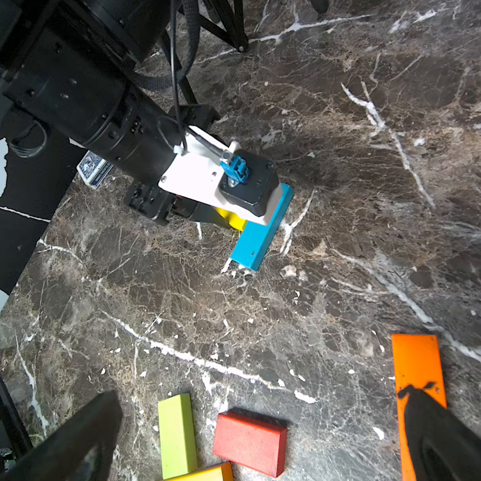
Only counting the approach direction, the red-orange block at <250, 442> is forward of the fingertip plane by 7.5 centimeters.
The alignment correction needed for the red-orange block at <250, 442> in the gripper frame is 0.6 centimeters left and 14.8 centimeters down.
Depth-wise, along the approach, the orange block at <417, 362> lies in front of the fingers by 7.8 centimeters.
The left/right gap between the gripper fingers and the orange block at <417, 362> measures 11.0 centimeters right.
